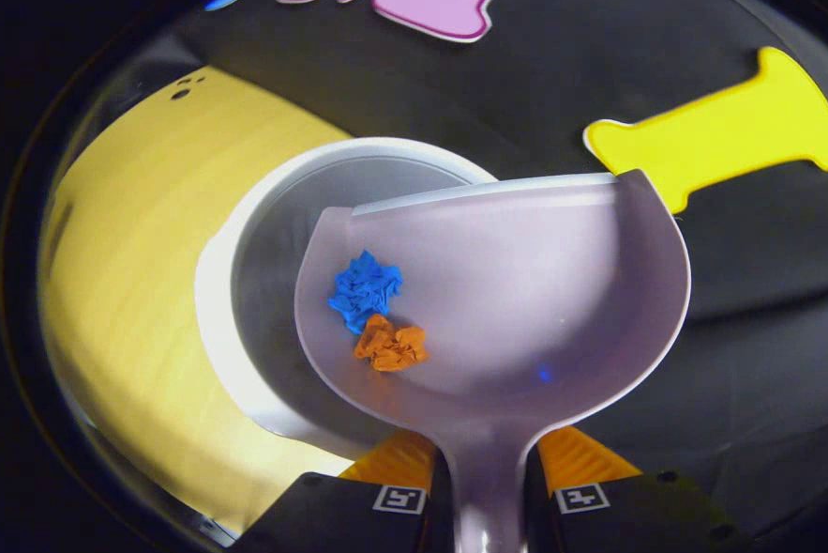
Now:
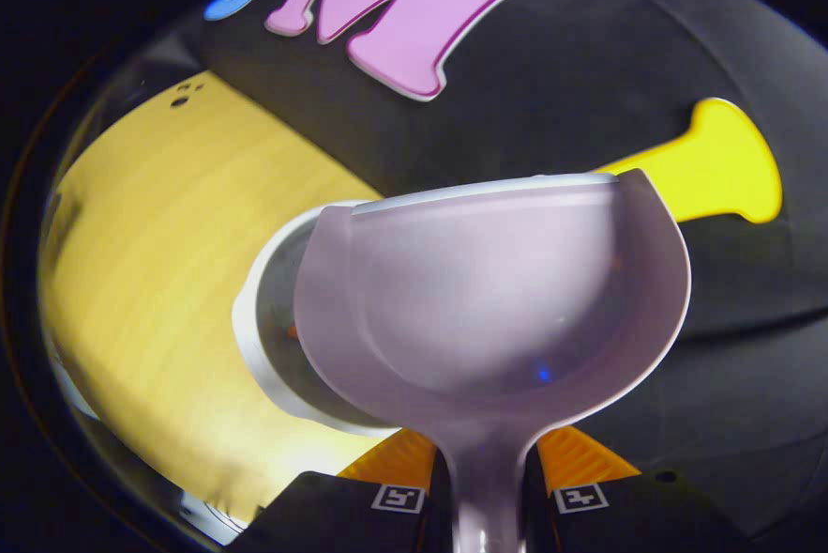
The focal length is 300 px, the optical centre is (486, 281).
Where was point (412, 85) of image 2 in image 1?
[450, 29]
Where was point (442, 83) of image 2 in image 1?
[487, 23]
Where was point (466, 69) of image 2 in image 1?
[510, 14]
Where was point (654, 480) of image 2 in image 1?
on the gripper
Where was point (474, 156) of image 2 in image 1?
[526, 103]
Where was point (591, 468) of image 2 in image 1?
on the gripper
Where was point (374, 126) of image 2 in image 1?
[401, 84]
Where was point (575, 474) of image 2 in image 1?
on the gripper
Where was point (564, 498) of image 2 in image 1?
on the gripper
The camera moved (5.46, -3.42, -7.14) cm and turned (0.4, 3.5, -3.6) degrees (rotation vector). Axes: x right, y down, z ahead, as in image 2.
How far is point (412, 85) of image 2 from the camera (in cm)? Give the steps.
Same point in image 1: (450, 29)
Lens distortion: too large to triangulate
Depth: about 27.4 cm
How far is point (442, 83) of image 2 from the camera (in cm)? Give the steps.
Same point in image 1: (487, 23)
Lens distortion: too large to triangulate
Depth: about 25.9 cm
